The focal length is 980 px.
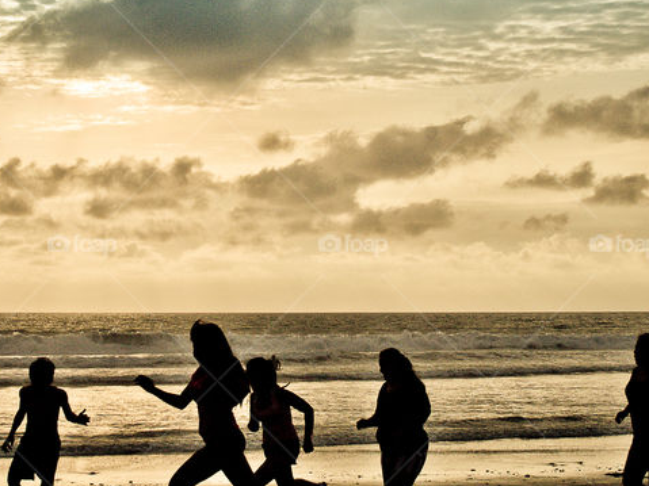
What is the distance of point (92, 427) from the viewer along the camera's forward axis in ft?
68.6

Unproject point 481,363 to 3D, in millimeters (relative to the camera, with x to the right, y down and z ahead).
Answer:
(6942, 5345, 43021)

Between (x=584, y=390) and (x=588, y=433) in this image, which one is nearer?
(x=588, y=433)

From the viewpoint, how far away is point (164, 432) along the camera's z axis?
19.9 m

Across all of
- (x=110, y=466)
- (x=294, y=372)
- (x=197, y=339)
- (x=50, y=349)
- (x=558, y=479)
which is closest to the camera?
(x=197, y=339)

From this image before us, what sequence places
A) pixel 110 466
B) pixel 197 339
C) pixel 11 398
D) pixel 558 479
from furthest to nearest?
pixel 11 398 → pixel 110 466 → pixel 558 479 → pixel 197 339

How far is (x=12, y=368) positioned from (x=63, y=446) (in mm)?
23220

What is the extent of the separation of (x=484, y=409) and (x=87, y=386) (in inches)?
557

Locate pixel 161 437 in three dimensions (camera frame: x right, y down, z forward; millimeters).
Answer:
(-3191, 3836, 19104)

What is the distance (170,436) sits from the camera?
1931 centimetres

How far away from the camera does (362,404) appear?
25685 millimetres

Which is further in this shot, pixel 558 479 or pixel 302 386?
pixel 302 386

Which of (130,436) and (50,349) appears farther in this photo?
(50,349)

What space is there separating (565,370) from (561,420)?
704 inches

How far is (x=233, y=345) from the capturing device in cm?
6016

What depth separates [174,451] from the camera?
17.5 metres

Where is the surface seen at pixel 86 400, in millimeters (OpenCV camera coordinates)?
(-6666, 4404, 27230)

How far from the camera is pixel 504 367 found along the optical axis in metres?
40.7

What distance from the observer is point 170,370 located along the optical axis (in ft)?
130

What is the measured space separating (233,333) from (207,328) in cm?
6764

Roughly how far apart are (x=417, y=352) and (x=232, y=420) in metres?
45.8

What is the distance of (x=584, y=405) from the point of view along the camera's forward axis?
2483 centimetres

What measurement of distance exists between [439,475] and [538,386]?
1802 cm
